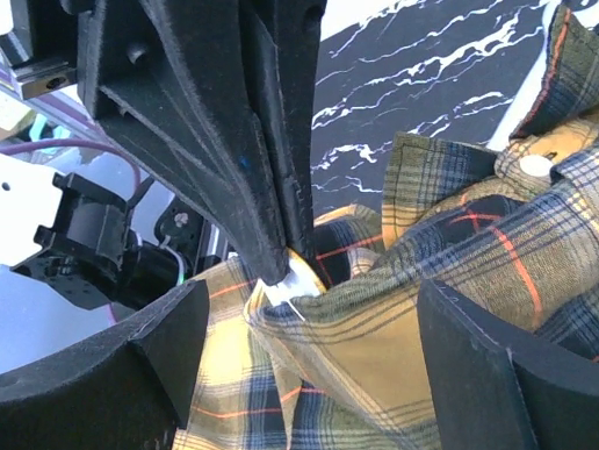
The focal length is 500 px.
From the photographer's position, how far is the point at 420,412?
6.56 inches

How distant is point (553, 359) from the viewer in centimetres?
8.3

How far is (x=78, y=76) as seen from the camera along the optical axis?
151mm

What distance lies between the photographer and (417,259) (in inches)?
6.11

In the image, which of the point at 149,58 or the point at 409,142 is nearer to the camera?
the point at 149,58

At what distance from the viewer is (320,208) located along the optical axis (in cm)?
41.2

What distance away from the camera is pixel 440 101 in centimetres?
38.0

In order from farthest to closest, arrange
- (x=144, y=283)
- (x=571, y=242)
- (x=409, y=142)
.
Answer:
(x=144, y=283) → (x=409, y=142) → (x=571, y=242)

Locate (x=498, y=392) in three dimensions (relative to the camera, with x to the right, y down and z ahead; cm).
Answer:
(3.3, 2.8, 8.3)

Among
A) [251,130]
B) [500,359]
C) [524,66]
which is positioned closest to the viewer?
[500,359]

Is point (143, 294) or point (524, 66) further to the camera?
point (143, 294)

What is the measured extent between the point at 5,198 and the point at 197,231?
7.36 inches

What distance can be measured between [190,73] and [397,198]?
0.12 metres

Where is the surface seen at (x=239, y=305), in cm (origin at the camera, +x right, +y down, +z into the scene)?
(-4.9, 6.6, 41.5)

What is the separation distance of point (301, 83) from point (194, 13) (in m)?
0.04

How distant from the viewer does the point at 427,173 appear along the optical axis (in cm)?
20.7

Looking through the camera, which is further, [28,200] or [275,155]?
[28,200]

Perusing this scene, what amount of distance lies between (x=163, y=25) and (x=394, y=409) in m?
0.14

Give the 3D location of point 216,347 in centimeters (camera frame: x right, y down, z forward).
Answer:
(-6.7, 9.9, 41.2)

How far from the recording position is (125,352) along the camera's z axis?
0.09 metres

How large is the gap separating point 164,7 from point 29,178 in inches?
12.43

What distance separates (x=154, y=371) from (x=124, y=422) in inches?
0.61

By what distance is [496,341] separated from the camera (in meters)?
0.09
